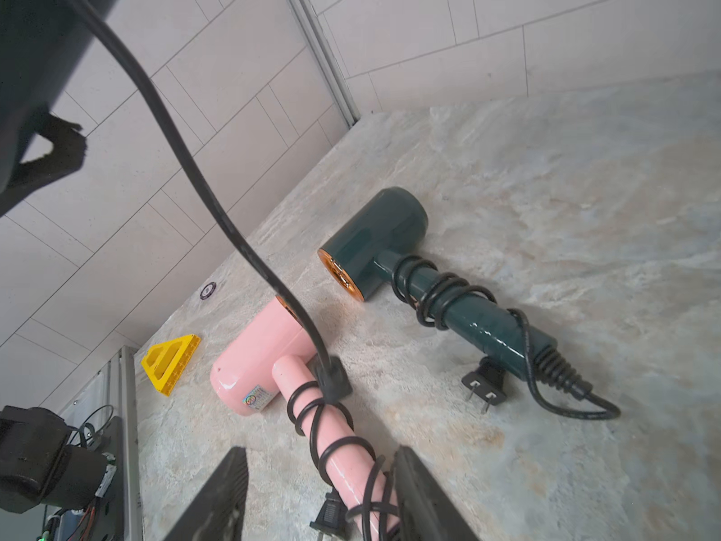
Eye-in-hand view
Judging from the image, how far is pixel [73, 207] from pixel [266, 489] (cm)? -> 59.1 centimetres
How much distance lies between pixel [264, 76] and pixel [658, 391], point to point (cm)? -> 74.7 centimetres
Tell me the distance from the viewpoint to pixel [658, 391]. [cm] -> 20.9 centimetres
Is it pixel [264, 76] or pixel [491, 505] that's closer to the camera? -> Pixel [491, 505]
